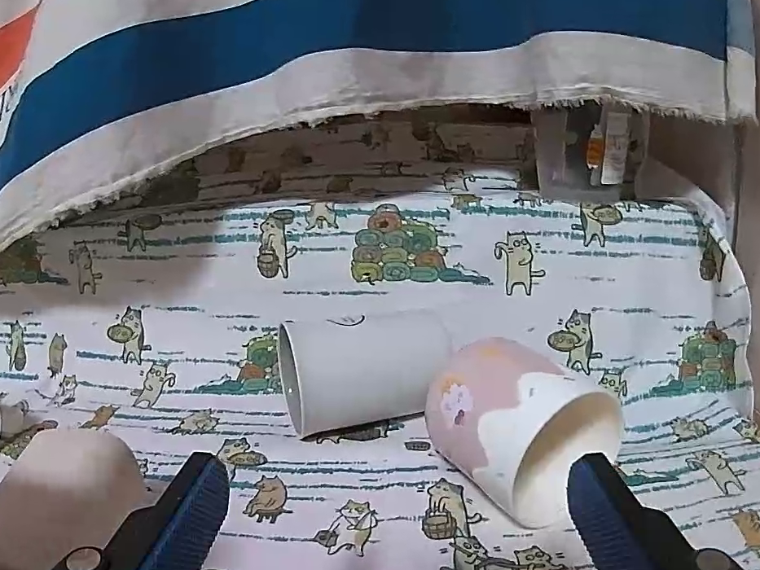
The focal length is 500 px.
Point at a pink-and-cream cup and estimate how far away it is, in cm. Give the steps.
Location: (510, 418)
Opposite edges: (473, 481), (565, 370)
Size in the image = √((565 − 473)² + (481 − 370)²) = 144 px
Physical size ≈ 7.3 cm
Distance = focal length × physical size / size in the image = 500 × 7.3 / 144 = 25.3 cm
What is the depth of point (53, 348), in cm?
41.1
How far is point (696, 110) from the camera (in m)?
0.306
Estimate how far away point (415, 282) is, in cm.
39.9
